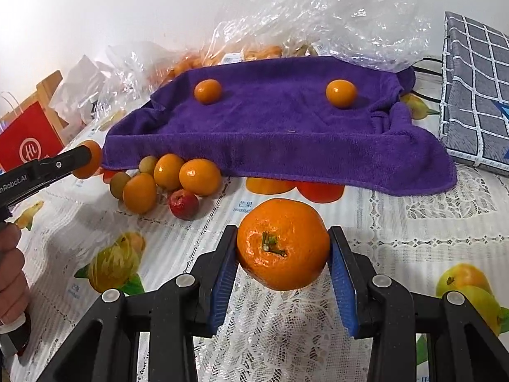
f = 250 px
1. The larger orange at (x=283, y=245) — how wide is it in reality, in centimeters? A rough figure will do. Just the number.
4
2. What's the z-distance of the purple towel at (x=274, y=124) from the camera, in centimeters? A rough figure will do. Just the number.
27
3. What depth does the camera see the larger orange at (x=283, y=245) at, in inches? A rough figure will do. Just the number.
4
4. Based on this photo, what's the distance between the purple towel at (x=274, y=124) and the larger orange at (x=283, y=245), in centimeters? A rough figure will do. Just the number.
19
